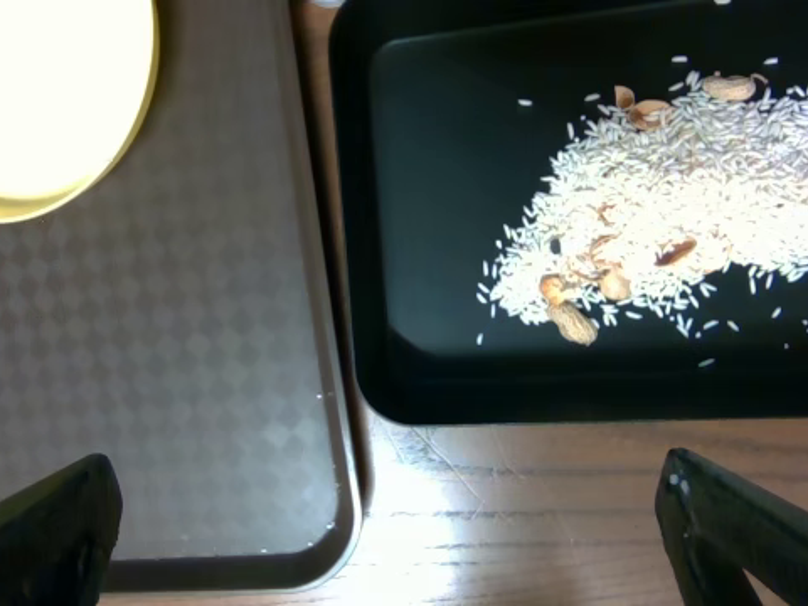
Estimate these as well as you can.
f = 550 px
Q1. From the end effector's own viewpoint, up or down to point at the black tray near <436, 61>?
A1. up

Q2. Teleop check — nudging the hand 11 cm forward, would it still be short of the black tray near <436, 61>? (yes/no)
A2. yes

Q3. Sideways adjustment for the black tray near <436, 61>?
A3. 2.7 cm right

